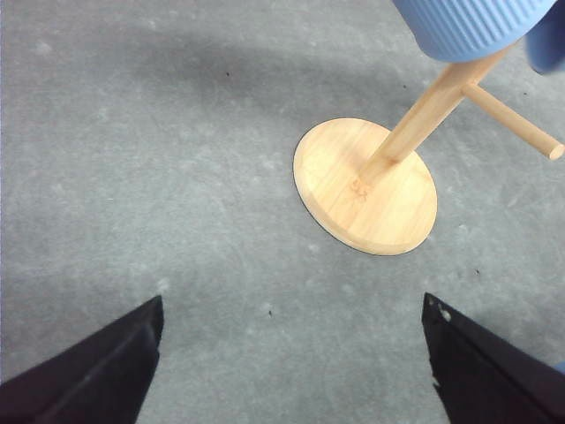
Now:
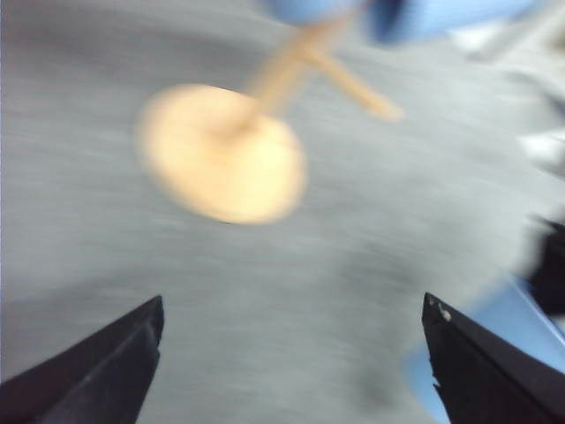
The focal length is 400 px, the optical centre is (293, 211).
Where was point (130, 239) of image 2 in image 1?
[277, 258]
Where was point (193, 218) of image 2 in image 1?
[332, 244]
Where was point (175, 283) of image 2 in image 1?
[312, 303]
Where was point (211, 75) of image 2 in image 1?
[356, 108]
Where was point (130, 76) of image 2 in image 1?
[286, 110]
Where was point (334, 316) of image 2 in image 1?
hidden
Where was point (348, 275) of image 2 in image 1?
[485, 320]
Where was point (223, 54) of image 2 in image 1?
[369, 88]
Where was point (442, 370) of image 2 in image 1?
on the gripper
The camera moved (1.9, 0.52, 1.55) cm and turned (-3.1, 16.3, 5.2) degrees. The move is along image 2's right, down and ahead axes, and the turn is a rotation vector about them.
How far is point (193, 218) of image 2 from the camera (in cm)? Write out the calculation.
In image 1: (332, 244)
Lens distortion: small
Without the rotation = (332, 244) rotated by (3.1, -16.3, -5.2) degrees = (219, 224)
Shift in x = 219 - 193 = 26 px
Pixels from centre = 219 - 293 = -74 px
Depth = (focal length * move right - pixels from centre * move ahead) / shift = (400 * 1.9 - (-74) * 1.55) / 26 = (760 - (-114.7)) / 26 = 874.7 / 26 = 33.6 cm
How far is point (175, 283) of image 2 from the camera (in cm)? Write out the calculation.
In image 1: (312, 303)
Lens distortion: small
Without the rotation = (312, 303) rotated by (3.1, -16.3, -5.2) degrees = (204, 285)
Shift in x = 204 - 175 = 29 px
Pixels from centre = 204 - 293 = -89 px
Depth = (focal length * move right - pixels from centre * move ahead) / shift = (400 * 1.9 - (-89) * 1.55) / 29 = (760 - (-137.95)) / 29 = 897.95 / 29 = 31.0 cm
